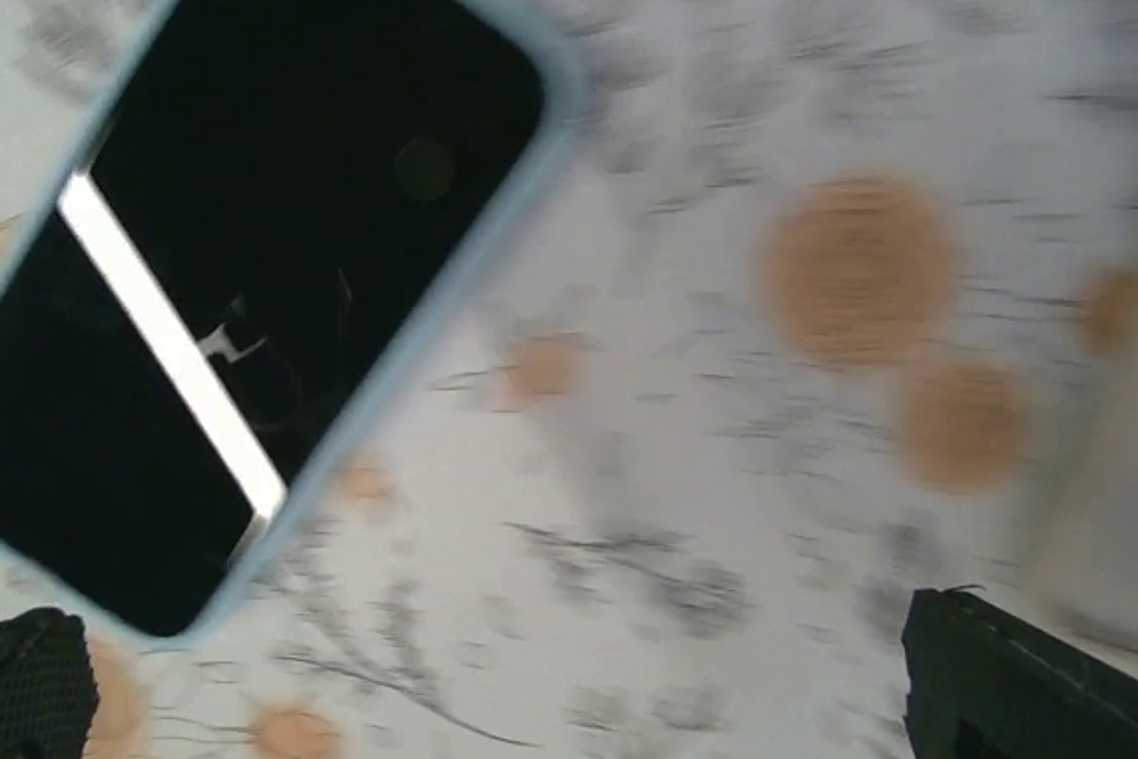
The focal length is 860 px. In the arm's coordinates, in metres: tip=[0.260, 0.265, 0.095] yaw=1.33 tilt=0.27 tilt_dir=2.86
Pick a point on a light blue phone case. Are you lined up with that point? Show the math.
Light blue phone case: at (557, 68)
Where the gripper would land: (506, 436)
Gap right in the image ≈ 0.012 m
Gap up in the image ≈ 0.074 m
Image right, in the arm's axes = (cos(yaw), sin(yaw)) = (cos(1.33), sin(1.33)) = (0.238, 0.971)
Image up, in the arm's axes = (-sin(yaw), cos(yaw)) = (-0.971, 0.238)
Move = gap right × image right + gap up × image up = 0.012 × (0.238, 0.971) + 0.074 × (-0.971, 0.238) = (-0.069, 0.029) m
Goal = tip + move = (0.260, 0.265) + (-0.069, 0.029) = (0.191, 0.294) m
Length of the move = √((-0.069)² + 0.029²) = 0.075 m
Lined up (within 0.02 m)? 0.075 ≥ 0.02, so no
